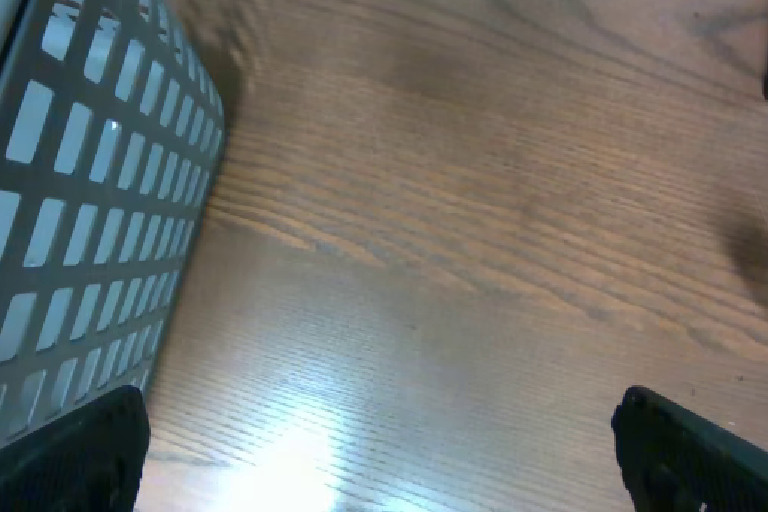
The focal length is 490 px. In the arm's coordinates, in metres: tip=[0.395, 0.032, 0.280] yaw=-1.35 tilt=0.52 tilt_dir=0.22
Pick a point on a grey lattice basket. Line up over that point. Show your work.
Grey lattice basket: pixel (60, 114)
Where the gripper would land: (373, 310)
Offset right in the image ≈ -0.111 m
Offset up in the image ≈ 0.084 m
Image right, in the arm's axes = (cos(yaw), sin(yaw)) = (cos(-1.35), sin(-1.35)) = (0.219, -0.976)
Image up, in the arm's axes = (-sin(yaw), cos(yaw)) = (0.976, 0.219)
Move = offset right × image right + offset up × image up = -0.111 × (0.219, -0.976) + 0.084 × (0.976, 0.219) = (0.058, 0.127) m
Target = tip + move = (0.395, 0.032) + (0.058, 0.127) = (0.453, 0.159) m
Distance to move = √(0.058² + 0.127²) = 0.140 m
Lined up before moving (within 0.02 m)? 0.140 ≥ 0.02, so no
